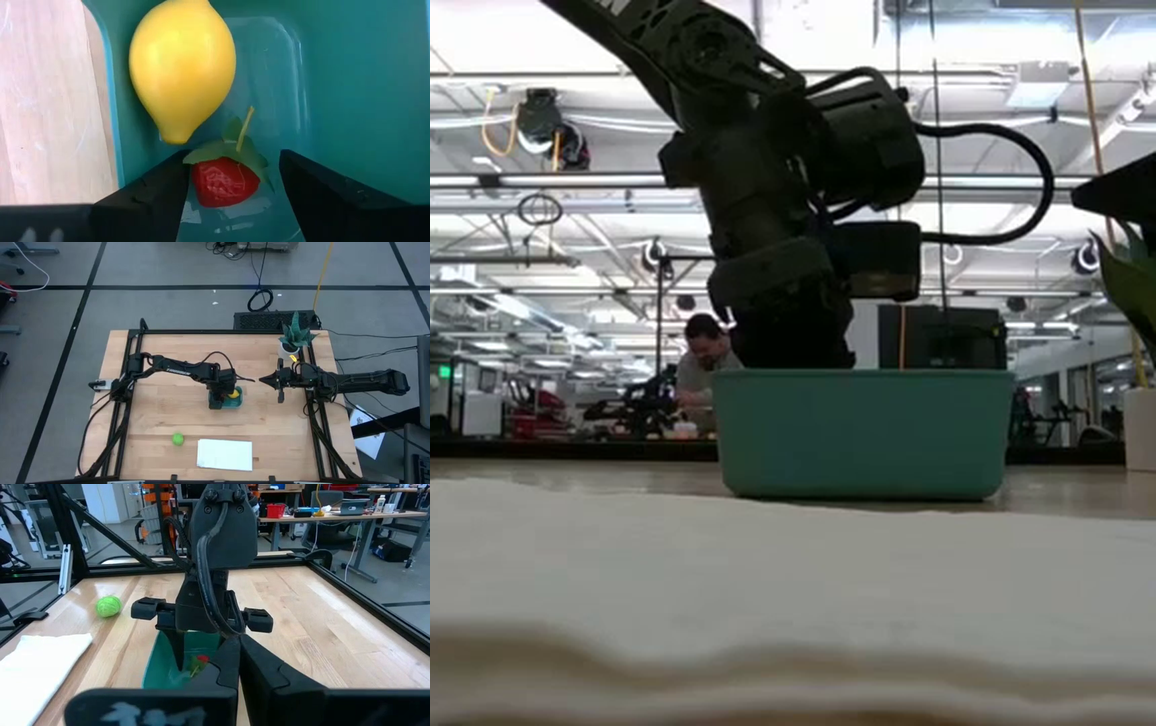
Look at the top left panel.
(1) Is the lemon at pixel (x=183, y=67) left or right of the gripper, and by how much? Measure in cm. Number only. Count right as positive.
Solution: -2.3
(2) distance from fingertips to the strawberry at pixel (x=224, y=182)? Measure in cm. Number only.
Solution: 1.8
